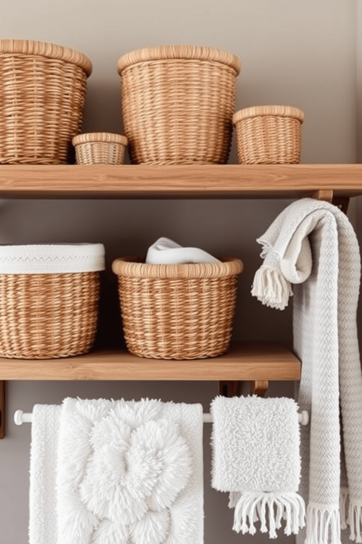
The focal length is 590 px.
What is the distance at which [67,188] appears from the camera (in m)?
1.01

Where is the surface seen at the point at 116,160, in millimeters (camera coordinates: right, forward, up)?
(-116, 1065, 199)

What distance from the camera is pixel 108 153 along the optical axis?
41.5 inches

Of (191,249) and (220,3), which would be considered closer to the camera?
(191,249)

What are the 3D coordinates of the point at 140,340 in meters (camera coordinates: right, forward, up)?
(-0.07, 1.08, -0.12)

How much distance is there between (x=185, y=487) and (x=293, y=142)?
62 cm

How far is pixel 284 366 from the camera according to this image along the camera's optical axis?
105 centimetres

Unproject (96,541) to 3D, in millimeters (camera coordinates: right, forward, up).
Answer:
(-140, 982, -445)

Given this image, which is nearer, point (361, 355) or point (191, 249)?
point (191, 249)

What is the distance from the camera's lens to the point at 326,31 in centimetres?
128

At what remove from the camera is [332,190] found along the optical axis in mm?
1034

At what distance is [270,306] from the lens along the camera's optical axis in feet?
3.48

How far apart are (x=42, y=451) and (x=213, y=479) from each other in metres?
0.30

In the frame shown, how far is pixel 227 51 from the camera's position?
49.7 inches

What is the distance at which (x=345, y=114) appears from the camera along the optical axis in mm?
1282

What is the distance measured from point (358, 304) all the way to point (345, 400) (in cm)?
29

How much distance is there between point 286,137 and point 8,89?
0.49 m

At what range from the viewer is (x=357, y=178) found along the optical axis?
101cm

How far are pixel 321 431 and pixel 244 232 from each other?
46cm

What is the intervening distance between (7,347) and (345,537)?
728mm

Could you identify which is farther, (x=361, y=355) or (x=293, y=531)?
(x=361, y=355)
